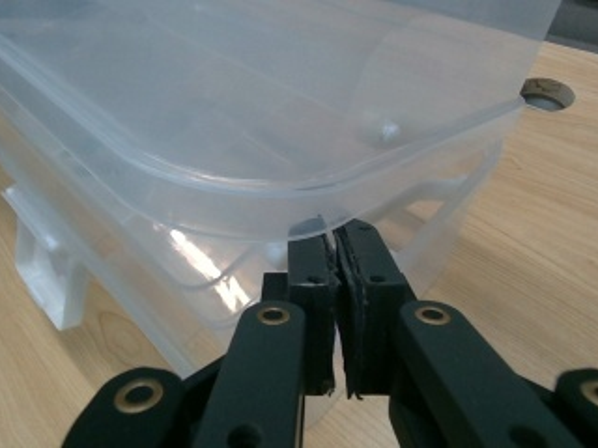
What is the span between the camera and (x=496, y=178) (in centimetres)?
30.8

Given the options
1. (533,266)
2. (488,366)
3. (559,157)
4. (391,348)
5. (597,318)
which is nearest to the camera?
(488,366)

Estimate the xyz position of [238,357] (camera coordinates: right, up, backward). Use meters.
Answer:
(-0.009, -0.021, -0.063)

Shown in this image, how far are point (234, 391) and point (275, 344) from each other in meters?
0.012

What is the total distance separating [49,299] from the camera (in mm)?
222

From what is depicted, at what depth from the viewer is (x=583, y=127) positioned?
0.328 m

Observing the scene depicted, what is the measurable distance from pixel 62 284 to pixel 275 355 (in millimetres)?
190

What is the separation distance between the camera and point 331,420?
21.7 centimetres

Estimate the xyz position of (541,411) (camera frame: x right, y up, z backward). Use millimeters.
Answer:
(31, -24, -52)

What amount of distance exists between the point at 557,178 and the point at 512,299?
0.374 feet

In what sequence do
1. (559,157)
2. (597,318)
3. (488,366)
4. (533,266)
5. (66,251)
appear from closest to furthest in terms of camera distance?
(488,366), (66,251), (597,318), (533,266), (559,157)

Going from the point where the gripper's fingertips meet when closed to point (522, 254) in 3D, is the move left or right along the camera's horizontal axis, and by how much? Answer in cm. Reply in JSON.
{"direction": "right", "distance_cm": 13.8}

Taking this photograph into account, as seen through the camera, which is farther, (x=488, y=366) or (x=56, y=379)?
(x=56, y=379)

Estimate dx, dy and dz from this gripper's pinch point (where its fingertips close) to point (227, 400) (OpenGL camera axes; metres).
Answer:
(-0.017, -0.015, 0.058)

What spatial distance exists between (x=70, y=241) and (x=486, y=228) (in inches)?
10.07

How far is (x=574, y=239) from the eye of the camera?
268mm

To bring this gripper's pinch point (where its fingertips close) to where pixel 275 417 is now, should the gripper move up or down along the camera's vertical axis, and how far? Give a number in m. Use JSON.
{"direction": "down", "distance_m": 0.016}

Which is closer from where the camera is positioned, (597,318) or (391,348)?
(391,348)

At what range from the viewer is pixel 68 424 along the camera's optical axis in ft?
0.753

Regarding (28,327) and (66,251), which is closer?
(66,251)

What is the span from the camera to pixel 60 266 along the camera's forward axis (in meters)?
0.205

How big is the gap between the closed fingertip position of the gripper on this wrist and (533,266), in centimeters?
20.6

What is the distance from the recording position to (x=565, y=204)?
0.938 feet

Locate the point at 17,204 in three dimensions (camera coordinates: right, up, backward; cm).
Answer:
(-14.8, 1.0, -21.0)

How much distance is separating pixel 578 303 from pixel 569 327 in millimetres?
18

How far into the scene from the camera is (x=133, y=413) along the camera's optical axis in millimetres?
54

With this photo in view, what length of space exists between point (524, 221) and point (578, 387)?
0.253 m
